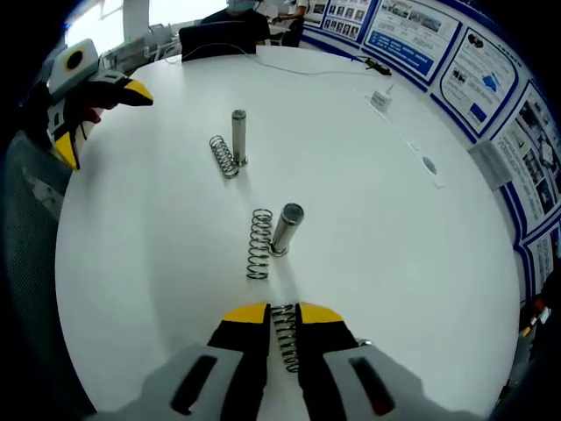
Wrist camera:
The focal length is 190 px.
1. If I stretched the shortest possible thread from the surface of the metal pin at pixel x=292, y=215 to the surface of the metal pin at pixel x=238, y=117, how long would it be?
about 8.2 cm
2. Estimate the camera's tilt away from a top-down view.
about 30 deg
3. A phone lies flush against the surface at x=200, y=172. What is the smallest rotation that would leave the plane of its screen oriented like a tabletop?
about 0 deg
